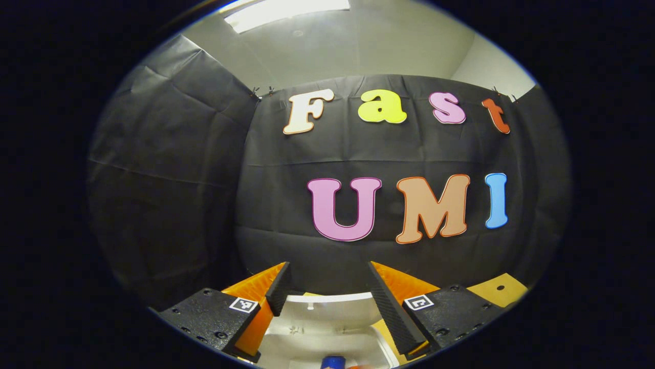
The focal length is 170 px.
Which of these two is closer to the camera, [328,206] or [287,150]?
[328,206]

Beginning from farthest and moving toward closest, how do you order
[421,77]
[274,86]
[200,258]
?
[274,86] > [421,77] > [200,258]

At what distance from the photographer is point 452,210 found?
54.2 centimetres

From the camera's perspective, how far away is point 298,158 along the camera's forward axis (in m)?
0.77

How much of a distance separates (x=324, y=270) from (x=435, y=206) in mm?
598

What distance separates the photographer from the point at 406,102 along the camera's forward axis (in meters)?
0.65

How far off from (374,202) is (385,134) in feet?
1.16

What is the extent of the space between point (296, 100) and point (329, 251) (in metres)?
0.94

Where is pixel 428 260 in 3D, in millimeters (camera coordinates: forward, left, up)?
(556, -455, -382)

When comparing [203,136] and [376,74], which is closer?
[203,136]

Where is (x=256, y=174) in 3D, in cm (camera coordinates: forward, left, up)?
(80.6, 37.6, 6.9)

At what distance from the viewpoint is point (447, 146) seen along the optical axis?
0.57 metres

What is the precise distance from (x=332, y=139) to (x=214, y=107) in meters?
0.61

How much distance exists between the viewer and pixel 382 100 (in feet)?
2.25

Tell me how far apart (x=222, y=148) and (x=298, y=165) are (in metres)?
0.40

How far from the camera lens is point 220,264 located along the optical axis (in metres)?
0.58

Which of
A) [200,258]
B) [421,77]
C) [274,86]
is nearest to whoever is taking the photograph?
[200,258]

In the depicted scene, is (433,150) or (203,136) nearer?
(203,136)

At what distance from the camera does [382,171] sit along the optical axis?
65.8cm

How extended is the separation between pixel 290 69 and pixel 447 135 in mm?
1914

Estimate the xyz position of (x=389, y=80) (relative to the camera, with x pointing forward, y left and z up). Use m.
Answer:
(0.675, -0.348, 0.663)

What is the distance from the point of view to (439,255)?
1.775 ft

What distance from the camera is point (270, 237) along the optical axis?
0.74 meters
